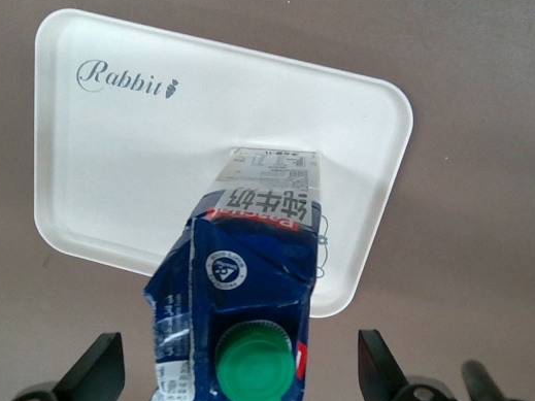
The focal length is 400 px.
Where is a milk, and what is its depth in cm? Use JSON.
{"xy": [245, 295], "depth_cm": 15.8}
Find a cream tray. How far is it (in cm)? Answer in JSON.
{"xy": [121, 170], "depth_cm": 36.0}
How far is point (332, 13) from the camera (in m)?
0.298
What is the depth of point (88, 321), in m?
0.425
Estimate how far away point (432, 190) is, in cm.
33.3
